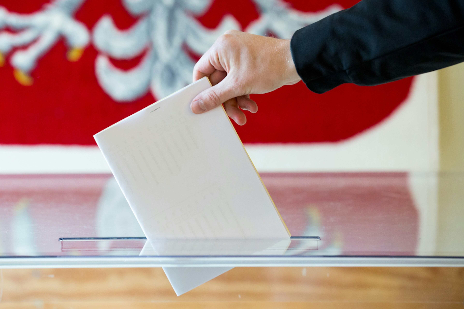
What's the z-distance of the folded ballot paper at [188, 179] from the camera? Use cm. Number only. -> 56.2
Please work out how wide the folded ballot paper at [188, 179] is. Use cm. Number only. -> 14.9
